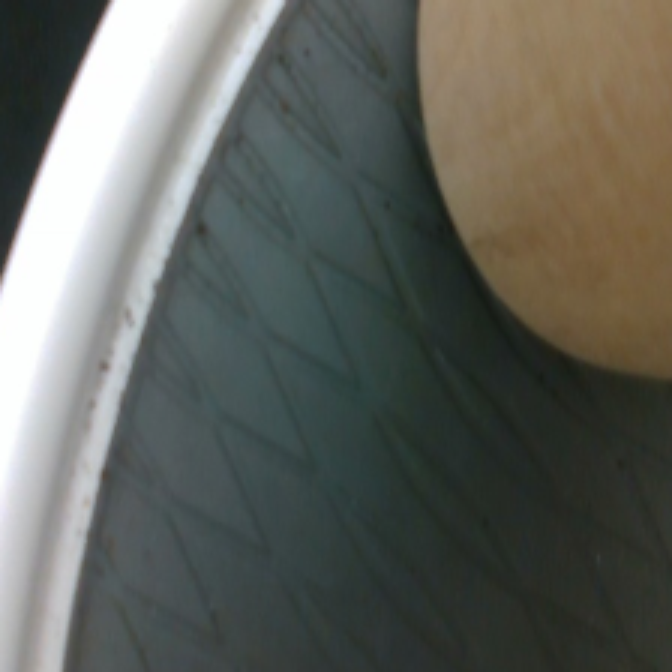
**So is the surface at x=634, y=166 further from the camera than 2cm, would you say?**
Yes.

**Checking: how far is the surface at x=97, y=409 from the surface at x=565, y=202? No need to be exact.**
About 7cm.

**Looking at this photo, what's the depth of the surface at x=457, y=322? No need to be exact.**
About 11cm.

